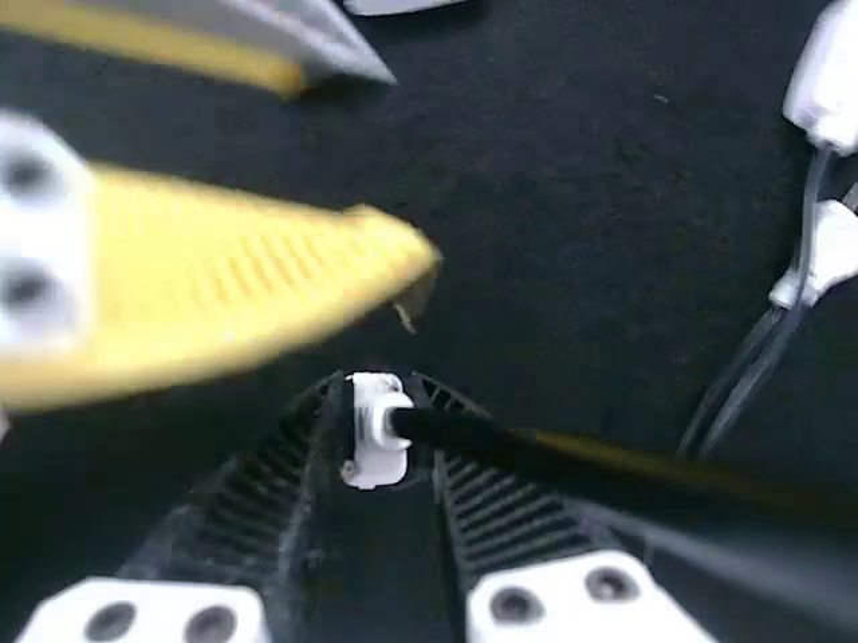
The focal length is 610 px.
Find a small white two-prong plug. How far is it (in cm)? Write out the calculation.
Location: (373, 440)
Edge pixels: (373, 488), (384, 373)
Apparent span = sqrt((384 - 373)^2 + (488 - 373)^2) = 116 px
Real span ≈ 2.3 cm
Depth = focal length * real span / apparent span = 610 * 2.3 / 116 = 12.1 cm
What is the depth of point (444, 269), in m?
0.195
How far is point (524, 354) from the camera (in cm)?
19.5
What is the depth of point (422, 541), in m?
0.184
